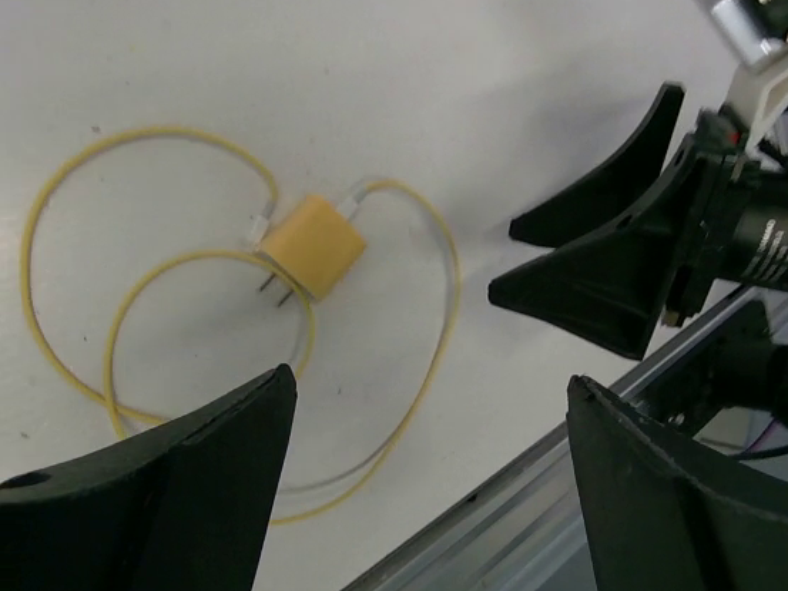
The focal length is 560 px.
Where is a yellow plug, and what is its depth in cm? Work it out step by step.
Location: (314, 244)
Opposite edges: (288, 275), (339, 214)
Span in the image = √((339 - 288)² + (275 - 214)²) = 80 px
Actual span ≈ 4.2 cm
Distance from the camera = focal length × actual span / span in the image = 560 × 4.2 / 80 = 29.4 cm
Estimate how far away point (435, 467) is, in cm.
36.7
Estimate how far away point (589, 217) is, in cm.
32.6
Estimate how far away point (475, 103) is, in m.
0.374
